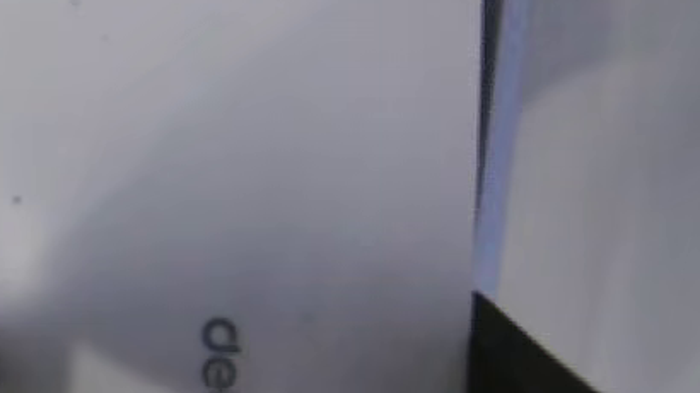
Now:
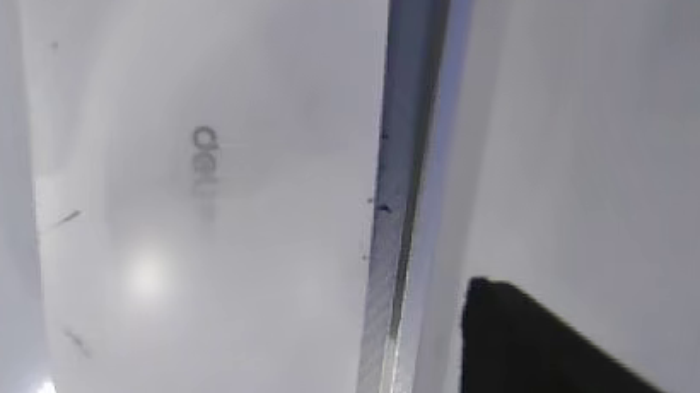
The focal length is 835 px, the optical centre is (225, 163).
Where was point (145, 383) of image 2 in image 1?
out of view
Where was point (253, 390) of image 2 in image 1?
out of view
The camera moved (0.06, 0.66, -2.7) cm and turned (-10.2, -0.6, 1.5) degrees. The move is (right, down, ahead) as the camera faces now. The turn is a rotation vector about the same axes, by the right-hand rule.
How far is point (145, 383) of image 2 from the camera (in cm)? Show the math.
Match in image 1: out of view, so can't triangulate
Estimated depth ≈ 17.2 cm
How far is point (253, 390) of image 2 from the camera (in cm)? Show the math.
Match in image 1: out of view, so can't triangulate
Estimated depth ≈ 17.3 cm
